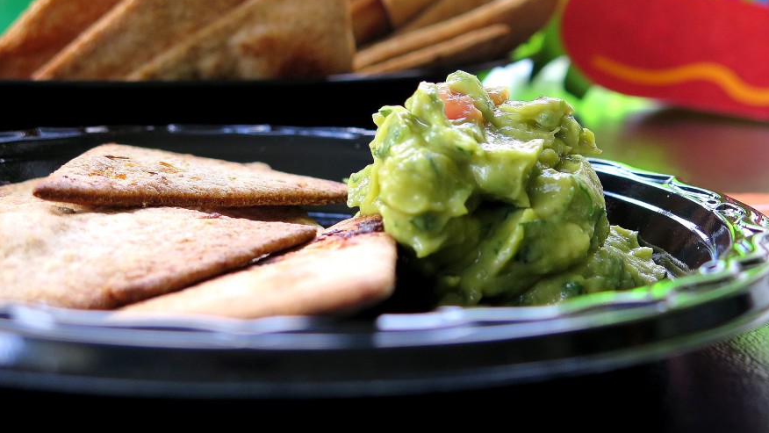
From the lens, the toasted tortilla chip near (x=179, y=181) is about 336 millimetres away.
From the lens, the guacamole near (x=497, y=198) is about 308 millimetres away.
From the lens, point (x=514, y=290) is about 307 millimetres away.
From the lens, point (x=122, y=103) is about 446 millimetres away.
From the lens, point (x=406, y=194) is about 302 millimetres away.
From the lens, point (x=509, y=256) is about 303 millimetres away.
